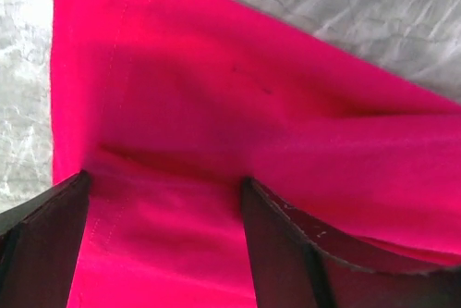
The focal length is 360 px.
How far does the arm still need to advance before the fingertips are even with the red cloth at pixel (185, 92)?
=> Approx. 14 mm
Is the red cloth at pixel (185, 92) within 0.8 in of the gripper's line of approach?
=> No
